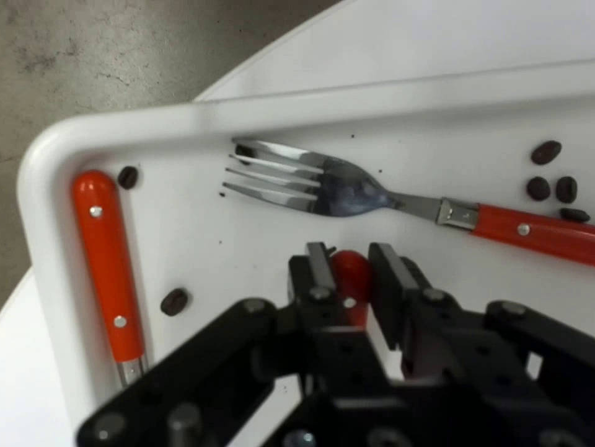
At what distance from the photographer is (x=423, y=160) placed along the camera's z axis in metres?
0.198

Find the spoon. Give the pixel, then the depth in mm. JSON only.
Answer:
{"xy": [352, 280], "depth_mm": 163}

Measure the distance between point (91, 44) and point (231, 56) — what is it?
0.898 feet

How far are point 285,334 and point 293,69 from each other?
0.115 metres

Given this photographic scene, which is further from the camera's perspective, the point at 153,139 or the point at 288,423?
the point at 153,139

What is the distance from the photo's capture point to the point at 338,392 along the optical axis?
0.086 meters

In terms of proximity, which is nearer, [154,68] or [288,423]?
[288,423]

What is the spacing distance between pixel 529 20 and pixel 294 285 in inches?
5.91

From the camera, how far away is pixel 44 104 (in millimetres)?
876

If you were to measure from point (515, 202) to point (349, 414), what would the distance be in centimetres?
15.9

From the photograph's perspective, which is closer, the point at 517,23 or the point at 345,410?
the point at 345,410

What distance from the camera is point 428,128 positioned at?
194 mm

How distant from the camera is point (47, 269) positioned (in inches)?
6.64

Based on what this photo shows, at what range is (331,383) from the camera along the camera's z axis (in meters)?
0.089

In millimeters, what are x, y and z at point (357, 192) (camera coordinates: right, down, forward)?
(25, -13, 194)

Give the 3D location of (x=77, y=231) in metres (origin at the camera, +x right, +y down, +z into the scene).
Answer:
(-0.090, 0.003, 0.179)

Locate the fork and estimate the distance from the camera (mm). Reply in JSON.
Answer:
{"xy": [353, 189], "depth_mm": 194}

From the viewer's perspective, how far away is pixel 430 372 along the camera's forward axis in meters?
0.113

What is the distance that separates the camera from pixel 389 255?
160 mm
